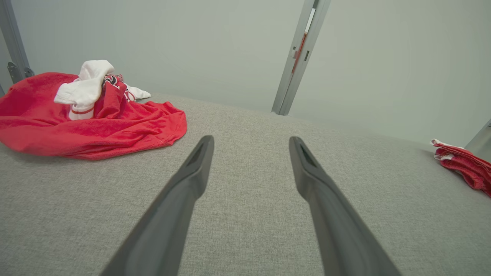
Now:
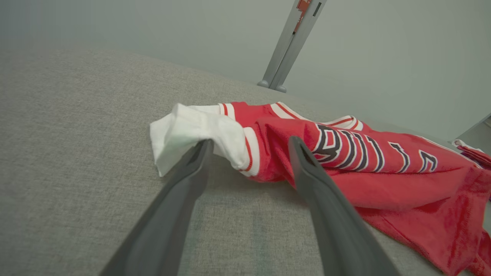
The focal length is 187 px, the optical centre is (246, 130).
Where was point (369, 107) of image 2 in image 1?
[369, 126]
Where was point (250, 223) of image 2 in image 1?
[263, 176]
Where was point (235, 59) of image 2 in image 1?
[248, 97]
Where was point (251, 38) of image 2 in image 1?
[259, 81]
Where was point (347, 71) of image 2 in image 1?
[341, 98]
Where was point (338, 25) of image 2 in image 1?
[326, 65]
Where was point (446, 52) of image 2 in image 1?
[424, 73]
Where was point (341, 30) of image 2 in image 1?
[328, 68]
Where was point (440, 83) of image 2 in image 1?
[428, 99]
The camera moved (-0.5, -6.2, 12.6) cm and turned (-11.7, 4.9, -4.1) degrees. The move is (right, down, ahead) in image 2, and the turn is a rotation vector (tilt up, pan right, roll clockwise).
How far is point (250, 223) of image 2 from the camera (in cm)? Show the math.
Match in image 1: (263, 176)
Lens distortion: small
Without the rotation = (263, 176) rotated by (11.7, -4.9, 4.1) degrees = (245, 137)
Shift in y = 137 - 223 = -86 px
Pixels from centre = 137 - 130 = 7 px
Depth = (focal length * move down - pixels from centre * move ahead) / shift = (187 * (-6.2) - 7 * 12.6) / (-86) = (-1159.4 - 88.2) / (-86) = -1247.6 / (-86) = 14.5 cm
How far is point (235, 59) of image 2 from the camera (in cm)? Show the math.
Match in image 1: (248, 97)
Lens distortion: small
Without the rotation = (248, 97) rotated by (11.7, -4.9, 4.1) degrees = (236, 55)
Shift in y = 55 - 59 = -4 px, too small to triangulate
Estimated depth ≈ 58.8 cm
